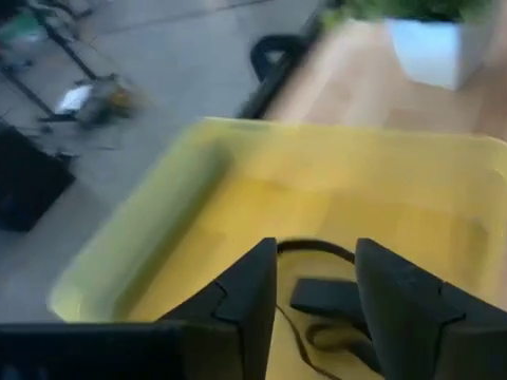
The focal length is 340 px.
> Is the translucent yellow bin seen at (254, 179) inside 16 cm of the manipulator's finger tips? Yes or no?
No.
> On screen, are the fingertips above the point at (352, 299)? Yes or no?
Yes.
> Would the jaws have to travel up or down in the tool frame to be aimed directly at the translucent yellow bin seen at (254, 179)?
Down.
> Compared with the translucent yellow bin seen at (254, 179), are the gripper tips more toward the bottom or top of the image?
Bottom.
